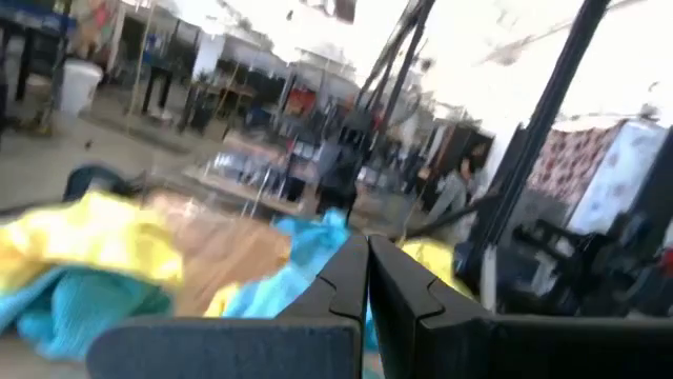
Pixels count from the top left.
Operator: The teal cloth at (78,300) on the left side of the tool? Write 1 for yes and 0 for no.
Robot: 1
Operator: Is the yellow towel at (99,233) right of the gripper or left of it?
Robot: left
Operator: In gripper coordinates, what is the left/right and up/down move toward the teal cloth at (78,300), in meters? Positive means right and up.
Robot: [-0.230, -0.127]
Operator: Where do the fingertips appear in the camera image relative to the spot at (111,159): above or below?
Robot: below
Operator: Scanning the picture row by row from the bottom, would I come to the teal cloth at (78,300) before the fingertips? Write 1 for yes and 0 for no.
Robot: 1
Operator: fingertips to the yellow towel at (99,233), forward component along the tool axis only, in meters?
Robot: 0.182
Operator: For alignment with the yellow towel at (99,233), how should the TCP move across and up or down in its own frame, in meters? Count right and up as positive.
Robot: [-0.231, -0.086]
